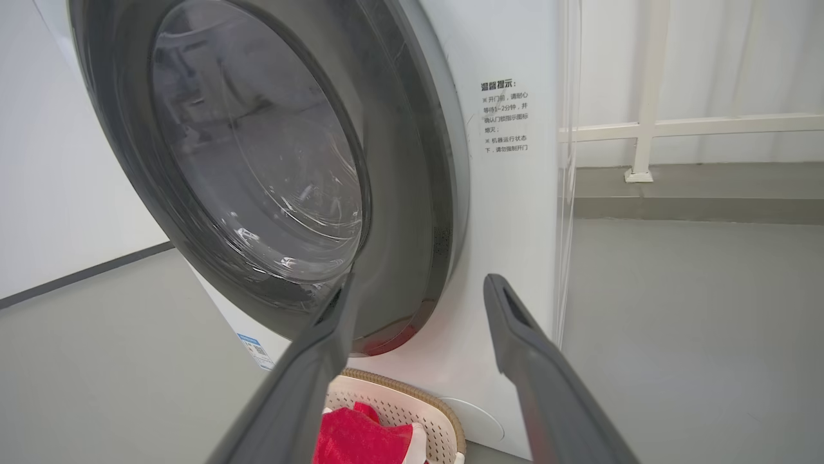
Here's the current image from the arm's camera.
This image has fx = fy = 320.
Operator: An arm moving in from the image's left side grabs the first object it reaches horizontally. Which is it, the printed notice seen at [505, 98] or the white railing seen at [651, 127]?
Robot: The printed notice
Operator: Suppose a pointer is wrongly resting on the printed notice seen at [505, 98] instead of the white railing seen at [651, 127]. To fix it, should it slide left or right in the picture?
Robot: Right
